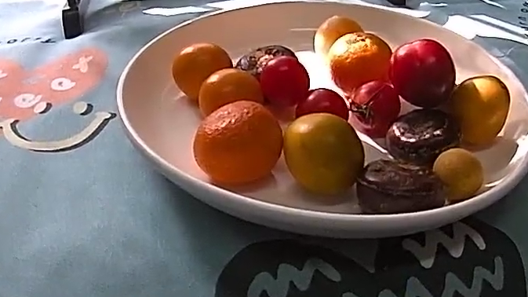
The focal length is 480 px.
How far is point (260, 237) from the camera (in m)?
0.226
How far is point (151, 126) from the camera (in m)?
0.275
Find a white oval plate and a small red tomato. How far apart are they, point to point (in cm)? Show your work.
White oval plate: pixel (154, 111), depth ~ 29.3 cm
Small red tomato: pixel (285, 78), depth ~ 29.0 cm
Gap across the image ~ 8.3 cm
Depth gap = 29.3 - 29.0 = 0.3 cm
Straight-line distance = sqrt(gap across the image**2 + depth gap**2) = sqrt(8.3**2 + 0.3**2) = 8.3 cm
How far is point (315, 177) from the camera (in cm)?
22.1
